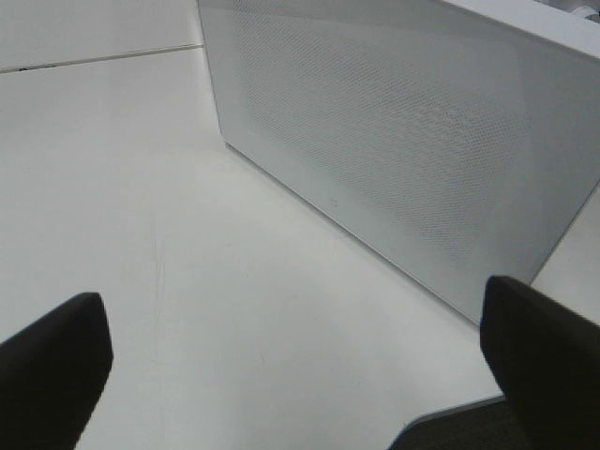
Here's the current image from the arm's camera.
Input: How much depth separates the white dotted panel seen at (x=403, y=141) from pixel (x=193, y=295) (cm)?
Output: 8.9
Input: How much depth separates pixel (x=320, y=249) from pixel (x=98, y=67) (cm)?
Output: 21.7
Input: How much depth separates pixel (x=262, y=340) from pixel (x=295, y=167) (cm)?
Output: 6.9
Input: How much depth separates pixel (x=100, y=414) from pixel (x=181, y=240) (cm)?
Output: 10.6
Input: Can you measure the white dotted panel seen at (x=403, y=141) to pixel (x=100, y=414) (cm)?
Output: 29.8
